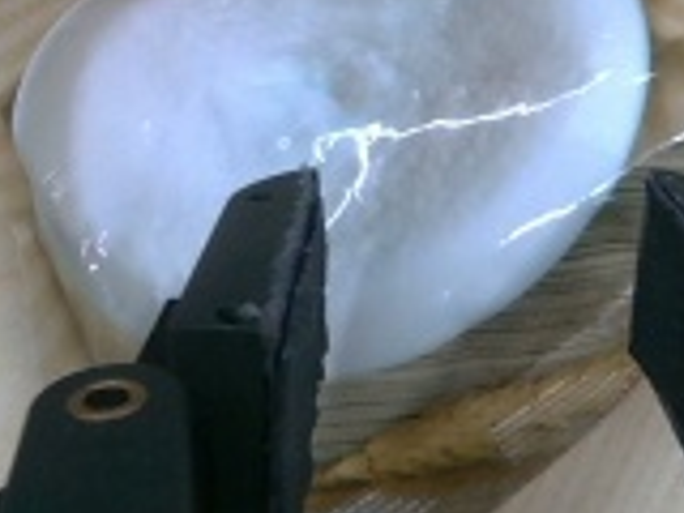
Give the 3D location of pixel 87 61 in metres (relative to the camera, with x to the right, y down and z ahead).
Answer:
(-0.038, -0.029, 0.140)

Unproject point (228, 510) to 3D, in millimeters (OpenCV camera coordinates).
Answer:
(-9, 20, 76)

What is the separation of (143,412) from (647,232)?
0.059 m

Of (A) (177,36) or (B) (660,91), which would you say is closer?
(B) (660,91)

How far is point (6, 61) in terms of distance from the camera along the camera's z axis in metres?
0.143

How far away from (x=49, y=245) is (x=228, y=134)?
29mm

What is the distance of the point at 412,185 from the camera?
0.121 metres

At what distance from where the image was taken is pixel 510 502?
0.136 meters

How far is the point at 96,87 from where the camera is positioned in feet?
0.451

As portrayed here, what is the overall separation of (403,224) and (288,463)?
0.048 metres

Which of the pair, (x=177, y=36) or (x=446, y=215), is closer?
(x=446, y=215)

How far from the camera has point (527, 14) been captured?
0.127 metres

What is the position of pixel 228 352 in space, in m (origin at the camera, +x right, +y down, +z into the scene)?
(-0.009, 0.007, 0.073)

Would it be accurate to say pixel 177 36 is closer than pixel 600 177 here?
No

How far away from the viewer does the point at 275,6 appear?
141 millimetres

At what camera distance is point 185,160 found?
0.129m

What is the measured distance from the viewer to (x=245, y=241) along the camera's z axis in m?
0.086

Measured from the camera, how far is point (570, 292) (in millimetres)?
119

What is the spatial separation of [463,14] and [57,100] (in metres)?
0.061
